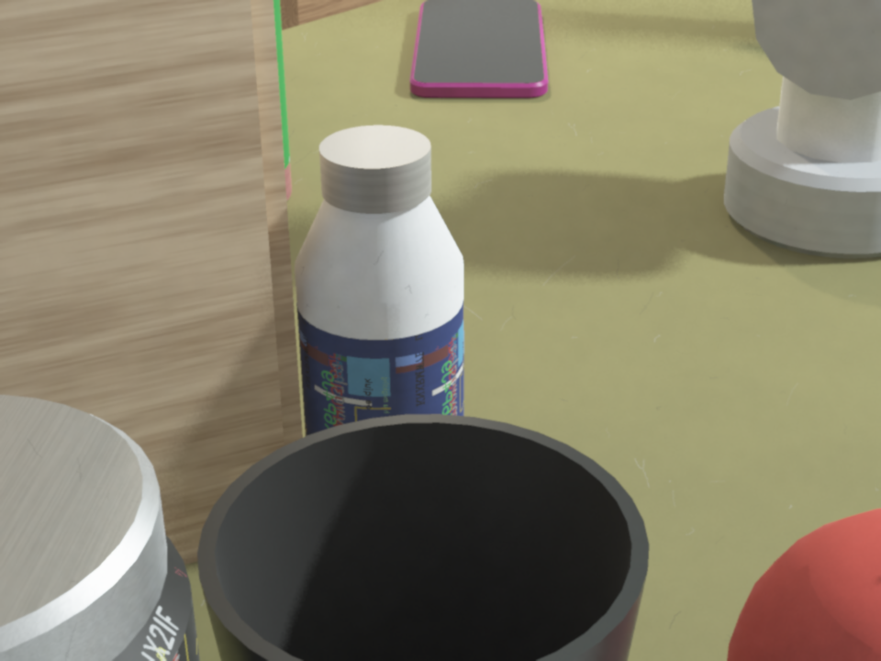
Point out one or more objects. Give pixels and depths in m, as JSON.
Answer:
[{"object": "bottle", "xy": [378, 286], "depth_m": 0.384}]

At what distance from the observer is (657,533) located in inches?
16.76

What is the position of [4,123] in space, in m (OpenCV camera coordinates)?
(-0.102, -0.048, 0.336)

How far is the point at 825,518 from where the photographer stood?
432 mm

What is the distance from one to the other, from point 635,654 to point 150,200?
172 millimetres

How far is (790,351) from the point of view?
0.52 m

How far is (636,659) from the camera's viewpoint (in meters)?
0.38

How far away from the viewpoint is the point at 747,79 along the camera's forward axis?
760mm

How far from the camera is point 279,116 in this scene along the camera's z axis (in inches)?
14.45

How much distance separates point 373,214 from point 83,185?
7.6 centimetres

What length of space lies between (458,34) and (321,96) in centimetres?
10.3

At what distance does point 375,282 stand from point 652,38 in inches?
18.96

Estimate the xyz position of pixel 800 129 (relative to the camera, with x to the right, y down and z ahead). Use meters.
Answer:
(0.145, -0.081, 0.579)

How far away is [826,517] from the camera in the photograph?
1.417ft

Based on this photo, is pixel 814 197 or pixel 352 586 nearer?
pixel 352 586

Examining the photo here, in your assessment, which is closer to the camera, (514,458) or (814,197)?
(514,458)

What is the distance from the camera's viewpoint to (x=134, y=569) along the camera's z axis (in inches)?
7.40

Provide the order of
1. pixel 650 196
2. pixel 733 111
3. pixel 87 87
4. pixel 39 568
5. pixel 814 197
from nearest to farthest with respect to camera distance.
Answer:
pixel 39 568
pixel 87 87
pixel 814 197
pixel 650 196
pixel 733 111
